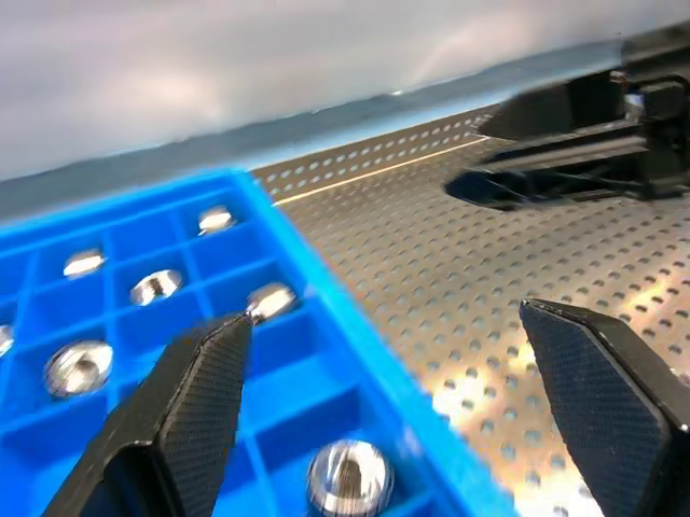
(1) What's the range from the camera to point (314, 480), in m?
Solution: Around 0.169 m
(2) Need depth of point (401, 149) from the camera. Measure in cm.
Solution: Around 47.1 cm
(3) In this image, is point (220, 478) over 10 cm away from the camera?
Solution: No
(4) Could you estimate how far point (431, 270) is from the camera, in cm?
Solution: Around 31.6 cm
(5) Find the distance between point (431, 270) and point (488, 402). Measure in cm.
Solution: Around 11.3 cm
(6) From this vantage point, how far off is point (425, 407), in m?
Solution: Around 0.162 m
